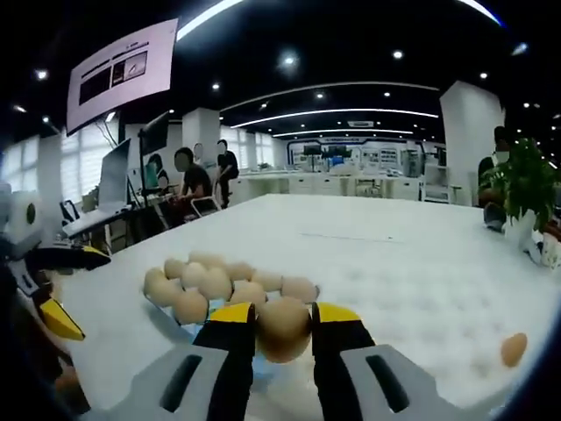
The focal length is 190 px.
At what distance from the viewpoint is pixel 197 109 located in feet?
11.440

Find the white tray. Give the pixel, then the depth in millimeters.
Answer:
[412,298], 205 millimeters

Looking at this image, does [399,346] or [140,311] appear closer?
[399,346]

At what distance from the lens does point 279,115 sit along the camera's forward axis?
4900 millimetres

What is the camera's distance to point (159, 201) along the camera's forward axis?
1773 millimetres

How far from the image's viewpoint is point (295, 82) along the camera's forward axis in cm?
322.1

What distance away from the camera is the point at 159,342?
151 millimetres

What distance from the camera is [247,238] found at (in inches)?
19.34

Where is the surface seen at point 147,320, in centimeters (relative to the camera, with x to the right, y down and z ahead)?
(-19.6, 14.9, 18.2)

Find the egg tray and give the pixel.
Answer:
[213, 305]

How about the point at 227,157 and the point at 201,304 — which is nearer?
the point at 201,304

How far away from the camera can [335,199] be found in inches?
36.30

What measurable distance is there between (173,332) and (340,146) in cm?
563.5

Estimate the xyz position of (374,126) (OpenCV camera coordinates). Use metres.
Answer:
(2.855, -2.841, 4.793)

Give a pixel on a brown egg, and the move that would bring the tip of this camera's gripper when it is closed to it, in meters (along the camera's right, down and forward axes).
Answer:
(283, 326), offset (-0.011, 0.004, -0.039)

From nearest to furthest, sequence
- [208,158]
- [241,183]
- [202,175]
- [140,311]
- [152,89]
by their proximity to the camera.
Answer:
[140,311], [152,89], [202,175], [241,183], [208,158]

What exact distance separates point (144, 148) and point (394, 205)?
6.748 ft

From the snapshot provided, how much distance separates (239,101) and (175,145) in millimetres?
2138

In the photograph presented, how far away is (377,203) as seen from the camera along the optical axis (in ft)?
2.645

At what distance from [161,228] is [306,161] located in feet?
15.544
